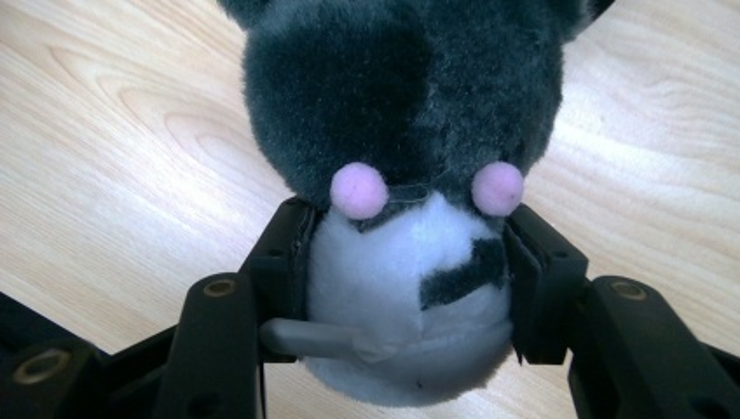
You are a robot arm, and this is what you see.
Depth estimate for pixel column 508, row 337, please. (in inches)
3.3 inches
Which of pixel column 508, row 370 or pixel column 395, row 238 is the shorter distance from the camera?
Pixel column 395, row 238
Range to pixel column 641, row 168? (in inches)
8.0 inches
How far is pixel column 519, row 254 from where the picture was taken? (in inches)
3.2 inches
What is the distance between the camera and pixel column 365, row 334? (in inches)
3.0 inches
